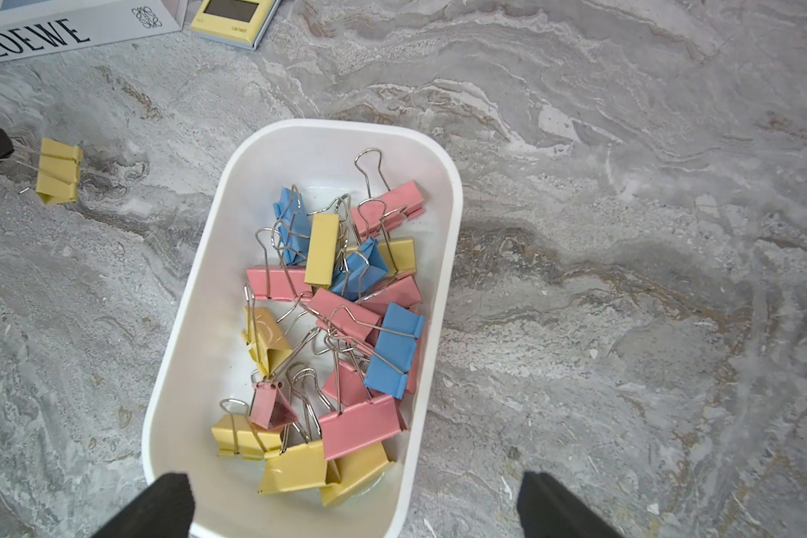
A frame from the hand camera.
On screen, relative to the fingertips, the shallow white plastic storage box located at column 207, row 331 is higher.
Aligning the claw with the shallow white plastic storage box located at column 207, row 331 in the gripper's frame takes 10.8 cm left and 5.3 cm down.
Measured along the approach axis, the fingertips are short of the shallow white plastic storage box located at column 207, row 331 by 15.2 cm.
